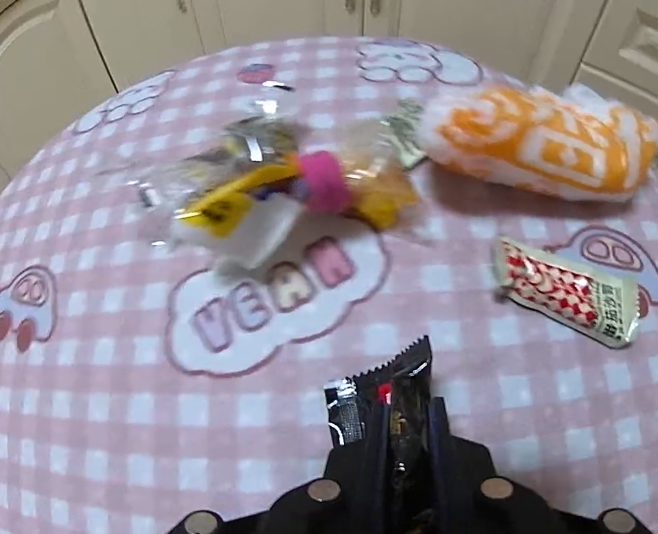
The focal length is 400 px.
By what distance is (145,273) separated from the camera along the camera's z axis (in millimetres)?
169

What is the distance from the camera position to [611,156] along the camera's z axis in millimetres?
137

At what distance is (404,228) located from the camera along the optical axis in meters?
0.167

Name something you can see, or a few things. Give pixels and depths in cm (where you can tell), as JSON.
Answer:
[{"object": "orange-and-white bag", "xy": [538, 144], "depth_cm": 13.3}, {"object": "red-and-white wrapper", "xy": [569, 300], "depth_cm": 13.4}, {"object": "pink ring", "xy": [323, 182]}, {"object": "black snack wrapper", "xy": [394, 396], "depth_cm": 11.6}, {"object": "pink checked tablecloth", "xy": [76, 396], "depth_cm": 14.4}]

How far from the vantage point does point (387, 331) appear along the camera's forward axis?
145mm

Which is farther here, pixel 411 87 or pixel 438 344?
pixel 411 87

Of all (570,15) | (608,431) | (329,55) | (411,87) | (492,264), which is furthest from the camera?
(570,15)

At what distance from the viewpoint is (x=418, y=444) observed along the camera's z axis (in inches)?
4.01

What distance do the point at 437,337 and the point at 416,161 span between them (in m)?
0.088

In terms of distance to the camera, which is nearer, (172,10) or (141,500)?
(141,500)

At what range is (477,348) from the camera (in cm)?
13.8

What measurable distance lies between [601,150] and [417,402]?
0.427 ft

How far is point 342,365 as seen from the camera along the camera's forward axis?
14.1 centimetres

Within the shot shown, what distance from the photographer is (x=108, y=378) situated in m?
0.147

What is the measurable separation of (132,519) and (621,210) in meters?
0.264

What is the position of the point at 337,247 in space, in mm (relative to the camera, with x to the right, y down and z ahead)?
(4, -8, 165)

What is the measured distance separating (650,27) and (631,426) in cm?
67.3

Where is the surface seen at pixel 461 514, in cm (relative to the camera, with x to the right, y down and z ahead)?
(2.4, 4.9, 6.5)
